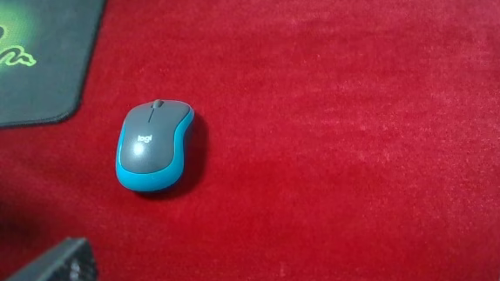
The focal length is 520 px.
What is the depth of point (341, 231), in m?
0.39
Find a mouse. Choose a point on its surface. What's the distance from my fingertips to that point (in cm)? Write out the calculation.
Where the fingertips would meet: at (297, 275), depth ≈ 12.0 cm
Mouse: at (155, 128), depth ≈ 42.5 cm
Forward = object depth - fingertip depth = 42.5 - 12.0 = 30.5 cm
Right of the fingertips ≈ -10.3 cm
Down from the fingertips ≈ -4.1 cm
Straight-line distance = sqrt(forward^2 + right^2 + down^2) = sqrt(30.5^2 + (-10.3)^2 + (-4.1)^2) = 32.5 cm
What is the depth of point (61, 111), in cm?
49.3
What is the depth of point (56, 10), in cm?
59.0
